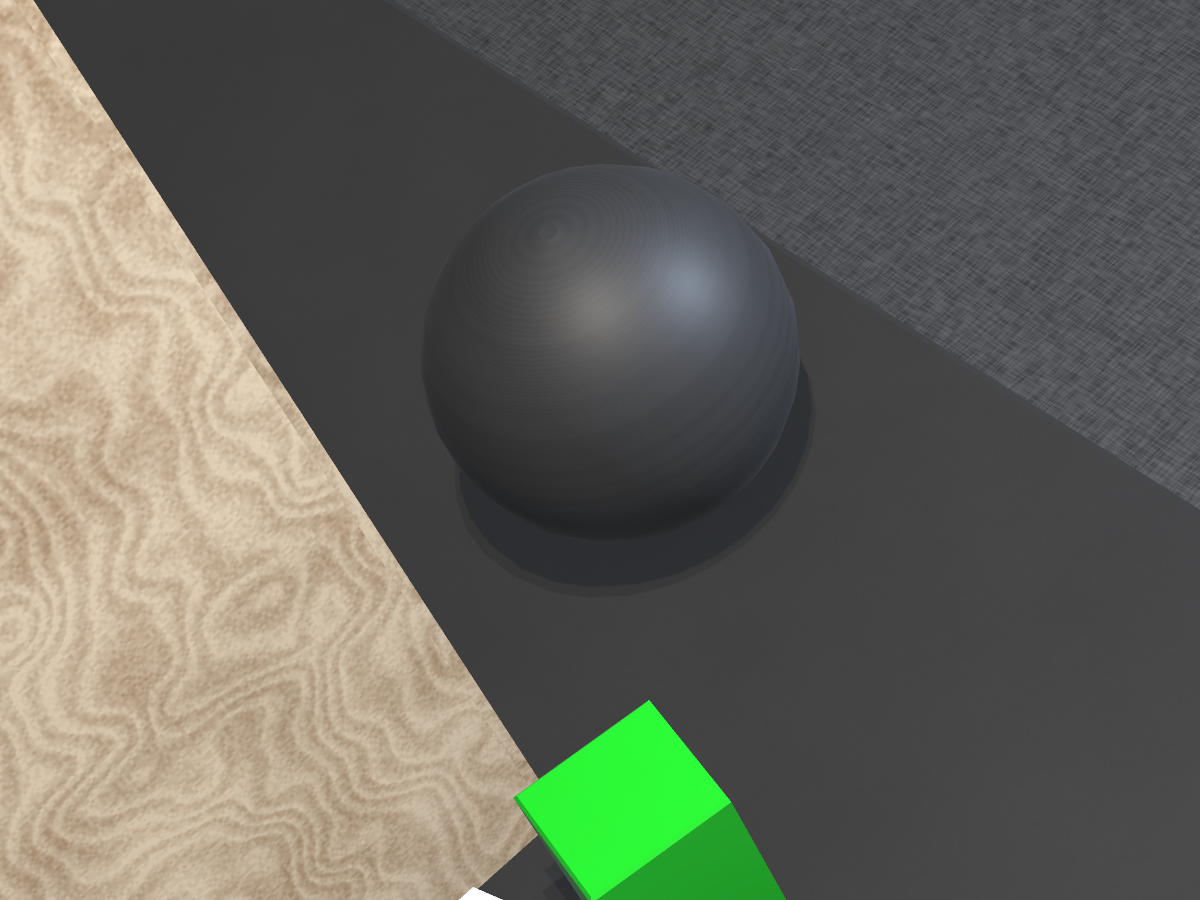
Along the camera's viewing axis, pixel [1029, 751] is 53.9 centimeters out.
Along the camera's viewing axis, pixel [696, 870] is 51.2 centimeters out.
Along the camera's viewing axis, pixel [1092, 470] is 57.1 centimeters out.
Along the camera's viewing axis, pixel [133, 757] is 48.6 centimeters out.
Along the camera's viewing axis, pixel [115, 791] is 48.8 centimeters out.
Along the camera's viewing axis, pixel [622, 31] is 183.8 centimeters out.
